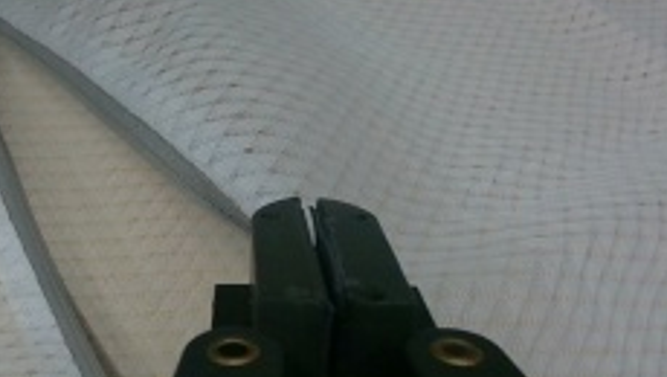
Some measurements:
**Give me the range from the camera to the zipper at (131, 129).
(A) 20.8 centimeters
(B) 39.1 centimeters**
(A)

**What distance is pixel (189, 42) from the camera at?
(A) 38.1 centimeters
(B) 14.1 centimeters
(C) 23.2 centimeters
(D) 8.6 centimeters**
(C)

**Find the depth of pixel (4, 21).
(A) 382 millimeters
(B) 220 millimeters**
(B)

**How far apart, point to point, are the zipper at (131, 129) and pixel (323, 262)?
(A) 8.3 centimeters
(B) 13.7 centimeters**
(B)

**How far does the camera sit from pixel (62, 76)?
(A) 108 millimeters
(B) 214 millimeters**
(B)

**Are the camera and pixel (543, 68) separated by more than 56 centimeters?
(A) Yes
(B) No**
(B)

